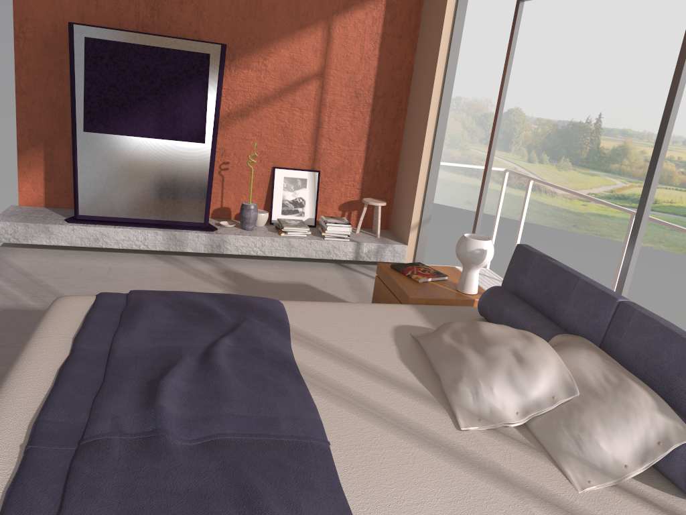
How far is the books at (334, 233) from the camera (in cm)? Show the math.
Endpoints: (320, 232), (349, 237)
Real span ~ 28.1 cm
Span in pixels = sqrt((349 - 320)**2 + (237 - 232)**2) = 29 px
Focal length ~ 590 px
Distance from the camera = focal length * real span / span in pixels = 590 * 28.1 / 29 = 571.7 cm
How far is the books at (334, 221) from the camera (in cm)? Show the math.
Endpoints: (318, 220), (350, 222)
Real span ~ 29.8 cm
Span in pixels = sqrt((350 - 318)**2 + (222 - 220)**2) = 32 px
Distance from the camera = focal length * real span / span in pixels = 590 * 29.8 / 32 = 549.4 cm
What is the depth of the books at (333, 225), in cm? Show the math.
Endpoints: (318, 221), (351, 227)
Real span ~ 31.7 cm
Span in pixels = sqrt((351 - 318)**2 + (227 - 221)**2) = 34 px
Distance from the camera = focal length * real span / span in pixels = 590 * 31.7 / 34 = 550.1 cm
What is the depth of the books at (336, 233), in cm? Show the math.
Endpoints: (321, 232), (349, 235)
Real span ~ 27.1 cm
Span in pixels = sqrt((349 - 321)**2 + (235 - 232)**2) = 28 px
Distance from the camera = focal length * real span / span in pixels = 590 * 27.1 / 28 = 571.0 cm
